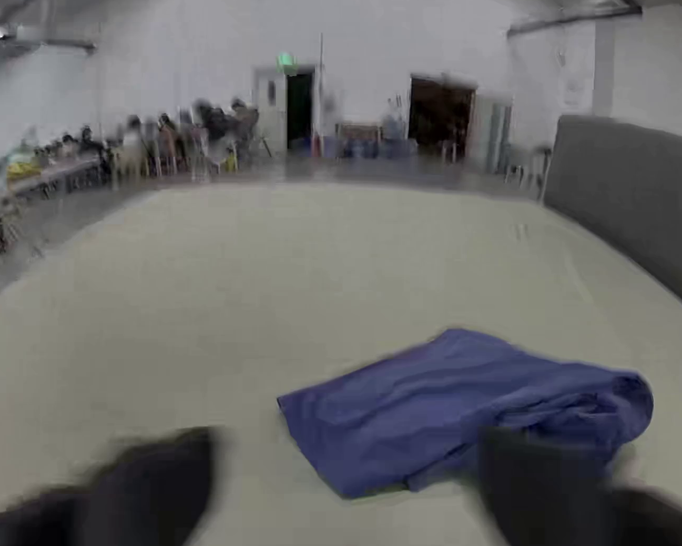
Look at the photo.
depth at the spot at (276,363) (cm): 31.2
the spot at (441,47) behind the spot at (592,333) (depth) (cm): 486.5
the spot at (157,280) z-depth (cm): 42.3
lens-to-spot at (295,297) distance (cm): 40.9
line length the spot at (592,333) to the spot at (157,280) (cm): 71.1
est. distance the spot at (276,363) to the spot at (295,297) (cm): 11.7
